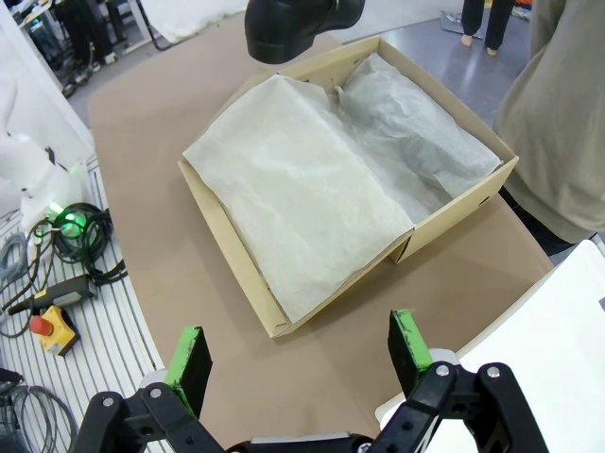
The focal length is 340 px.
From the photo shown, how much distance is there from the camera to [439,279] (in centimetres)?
46.6

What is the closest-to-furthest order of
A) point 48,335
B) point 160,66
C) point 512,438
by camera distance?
point 512,438, point 48,335, point 160,66

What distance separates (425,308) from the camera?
1.478ft

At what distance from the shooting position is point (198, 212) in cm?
54.4

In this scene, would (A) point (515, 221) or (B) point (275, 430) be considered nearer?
(B) point (275, 430)

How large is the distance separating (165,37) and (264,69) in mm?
2180

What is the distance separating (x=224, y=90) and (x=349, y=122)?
292mm

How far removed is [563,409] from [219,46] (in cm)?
95.5

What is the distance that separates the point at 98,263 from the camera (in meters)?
0.68

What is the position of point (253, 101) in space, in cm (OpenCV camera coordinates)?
(-7.6, -20.4, 49.8)

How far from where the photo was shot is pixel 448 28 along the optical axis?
7.235 feet

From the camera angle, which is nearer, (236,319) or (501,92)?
(236,319)

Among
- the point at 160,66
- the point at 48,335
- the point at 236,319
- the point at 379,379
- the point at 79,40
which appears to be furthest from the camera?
the point at 79,40

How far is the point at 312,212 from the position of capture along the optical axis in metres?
0.45

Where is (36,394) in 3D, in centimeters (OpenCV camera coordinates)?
(-59.1, 35.7, 52.7)

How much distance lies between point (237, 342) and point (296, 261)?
0.14 m

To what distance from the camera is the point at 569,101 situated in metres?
0.43

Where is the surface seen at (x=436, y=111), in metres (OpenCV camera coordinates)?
(0.208, -0.190, 0.484)

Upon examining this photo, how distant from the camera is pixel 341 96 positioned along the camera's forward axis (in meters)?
0.57

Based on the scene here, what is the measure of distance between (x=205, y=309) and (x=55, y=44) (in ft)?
11.40

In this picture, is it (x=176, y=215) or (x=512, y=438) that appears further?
(x=176, y=215)

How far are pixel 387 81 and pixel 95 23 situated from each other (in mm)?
2842

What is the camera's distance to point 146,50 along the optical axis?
7.712 ft
